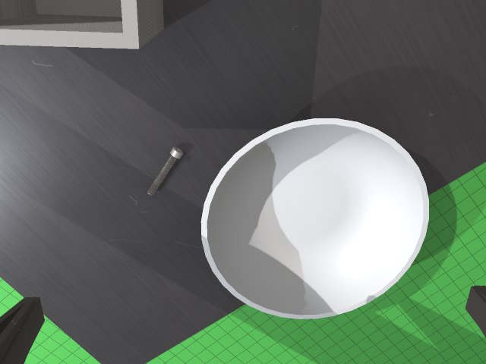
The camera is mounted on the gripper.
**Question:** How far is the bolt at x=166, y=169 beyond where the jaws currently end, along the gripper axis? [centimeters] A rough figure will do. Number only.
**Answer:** 14

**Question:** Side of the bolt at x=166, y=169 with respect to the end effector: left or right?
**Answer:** left

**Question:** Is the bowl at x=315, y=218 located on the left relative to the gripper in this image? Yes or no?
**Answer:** No

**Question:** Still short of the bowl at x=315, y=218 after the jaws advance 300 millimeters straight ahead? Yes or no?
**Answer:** No

